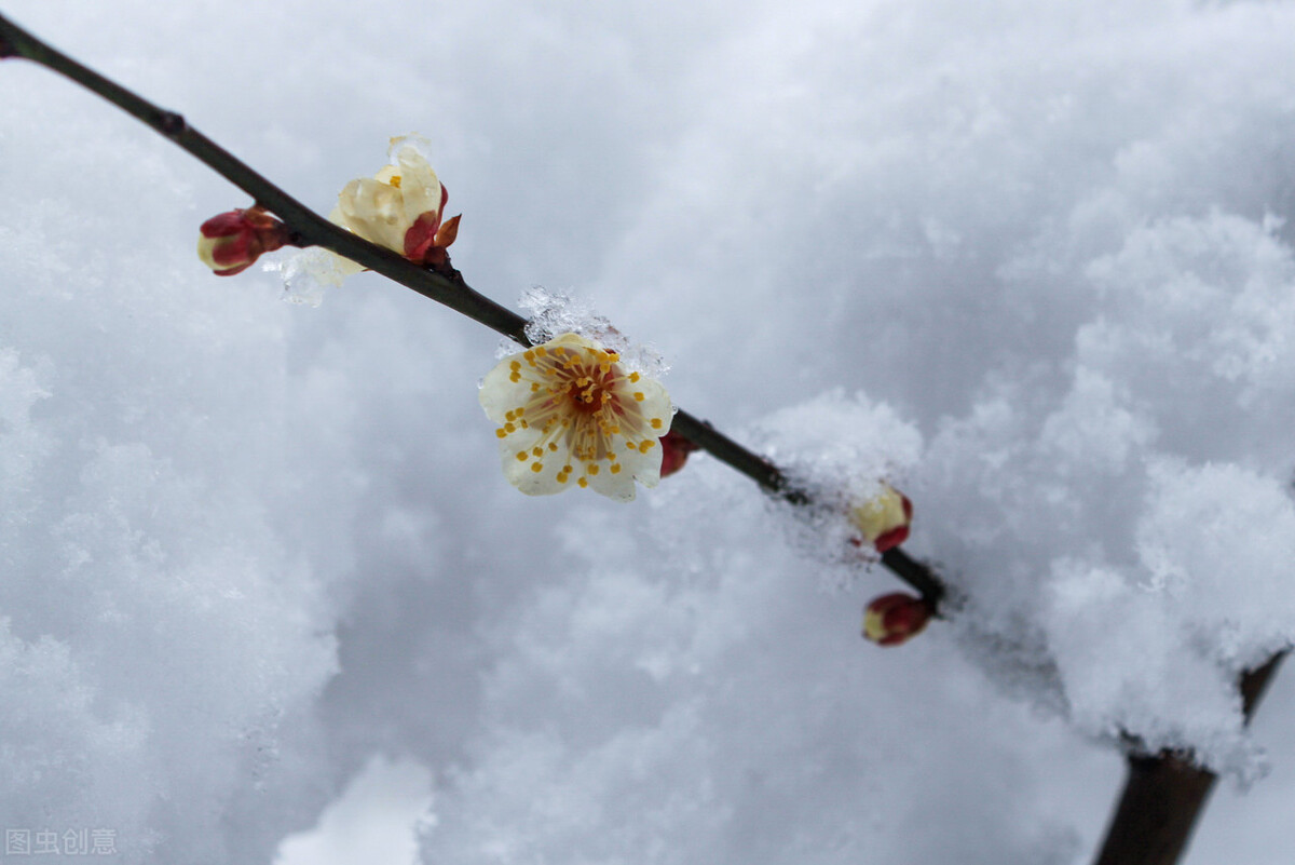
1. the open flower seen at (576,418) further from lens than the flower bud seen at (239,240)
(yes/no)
Yes.
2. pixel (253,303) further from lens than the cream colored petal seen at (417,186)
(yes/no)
Yes.
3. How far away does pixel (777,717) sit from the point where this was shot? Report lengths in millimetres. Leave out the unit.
216
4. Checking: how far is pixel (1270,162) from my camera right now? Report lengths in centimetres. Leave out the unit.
20.4
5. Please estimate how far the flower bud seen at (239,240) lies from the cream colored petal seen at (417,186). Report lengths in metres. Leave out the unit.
0.022
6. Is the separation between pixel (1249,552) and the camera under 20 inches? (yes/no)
Yes.
